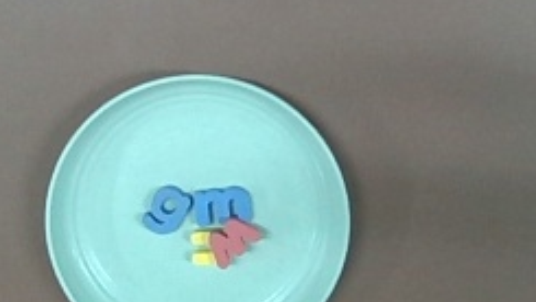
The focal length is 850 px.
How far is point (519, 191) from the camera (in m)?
0.584
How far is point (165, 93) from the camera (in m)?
0.557
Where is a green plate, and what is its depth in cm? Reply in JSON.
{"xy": [184, 132], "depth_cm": 57.0}
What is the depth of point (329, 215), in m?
0.567
